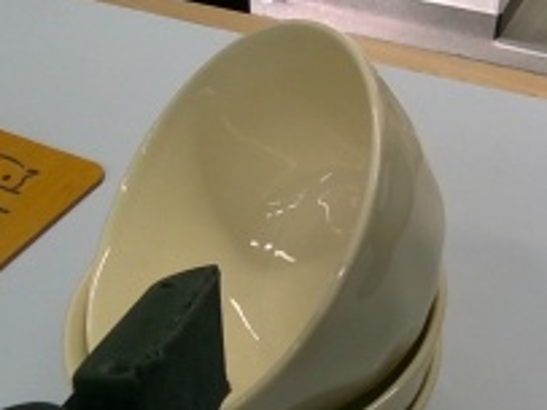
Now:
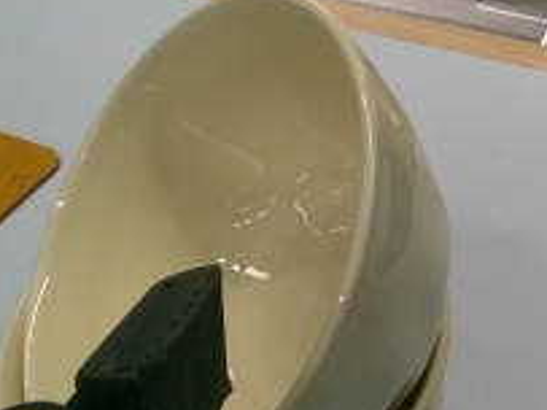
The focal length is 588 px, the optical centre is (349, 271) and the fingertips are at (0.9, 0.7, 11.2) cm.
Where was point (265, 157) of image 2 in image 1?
[293, 161]
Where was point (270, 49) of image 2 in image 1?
[300, 70]
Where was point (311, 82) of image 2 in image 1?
[334, 96]
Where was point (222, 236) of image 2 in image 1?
[256, 223]
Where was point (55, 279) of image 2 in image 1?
[114, 253]
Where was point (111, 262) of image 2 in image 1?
[161, 247]
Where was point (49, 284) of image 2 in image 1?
[109, 258]
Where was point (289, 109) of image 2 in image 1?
[315, 120]
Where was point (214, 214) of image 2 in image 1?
[250, 204]
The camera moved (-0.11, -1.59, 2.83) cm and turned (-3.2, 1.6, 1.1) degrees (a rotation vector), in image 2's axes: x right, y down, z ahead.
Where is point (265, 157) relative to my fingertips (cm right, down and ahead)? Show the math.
In image 1: (293, 161)
Lens distortion: small
Without the rotation = (293, 161) rotated by (3.2, -1.6, -1.1) degrees = (273, 127)
Disparity in y = 127 − 157 = -30 px
Pixels from centre = 127 − 271 = -144 px
Depth = (focal length × move down − pixels from centre × move ahead) / disparity = (588 × (-1.59) − (-144) × 2.83) / (-30) = (-934.92 − (-407.52)) / (-30) = -527.4 / (-30) = 17.6 cm
Right of the camera = (x − centre x) × depth / focal length = (265 − 349) × 17.6 / 588 = -2.5 cm
Down from the camera = (y − centre y) × depth / focal length = (157 − 271) × 17.6 / 588 = -3.4 cm
From the fingertips = (right, down, depth) − fingertips = (-2.5, -3.4, 17.6) − (0.9, 0.7, 11.2) = (-3.4, -4.1, 6.4) cm
Between the fingers? no
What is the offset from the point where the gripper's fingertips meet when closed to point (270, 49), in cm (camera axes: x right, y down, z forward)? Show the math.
In image 1: (300, 70)
Lens distortion: small
Without the rotation = (300, 70) rotated by (3.2, -1.6, -1.1) degrees = (278, 33)
Disparity in y = 33 − 49 = -16 px
Pixels from centre = 33 − 271 = -238 px
Depth = (focal length × move down − pixels from centre × move ahead) / disparity = (588 × (-1.59) − (-238) × 2.83) / (-16) = (-934.92 − (-673.54)) / (-16) = -261.38 / (-16) = 16.3 cm
Right of the camera = (x − centre x) × depth / focal length = (270 − 349) × 16.3 / 588 = -2.2 cm
Down from the camera = (y − centre y) × depth / focal length = (49 − 271) × 16.3 / 588 = -6.2 cm
From the fingertips = (right, down, depth) − fingertips = (-2.2, -6.2, 16.3) − (0.9, 0.7, 11.2) = (-3.1, -6.9, 5.1) cm
Between the fingers? no
